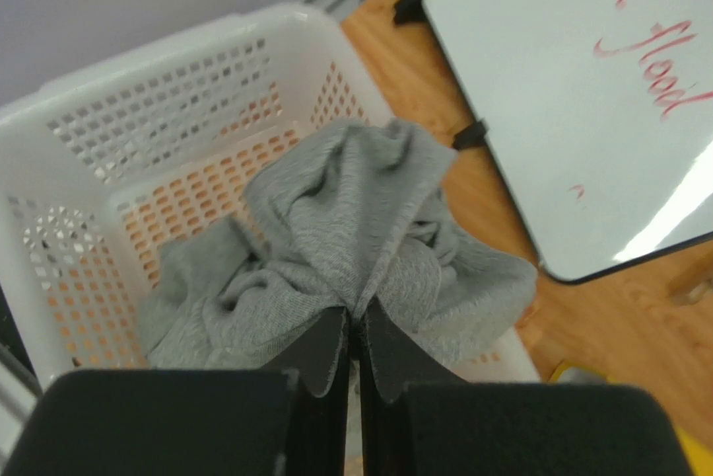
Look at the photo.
Relative to the whiteboard seen at (605, 119), how far left/right, up/down and forward/back is the white basket seen at (9, 168), using the camera's directions?
Left: 434 mm, down: 54 mm, back: 76 mm.
Moving the white basket seen at (9, 168) horizontally to reach the grey t-shirt seen at (357, 228): right or left?
Right.
The grey t-shirt seen at (357, 228) is staying where it is; to get the white basket seen at (9, 168) there, must it go farther from the camera or closer to it?
Closer.
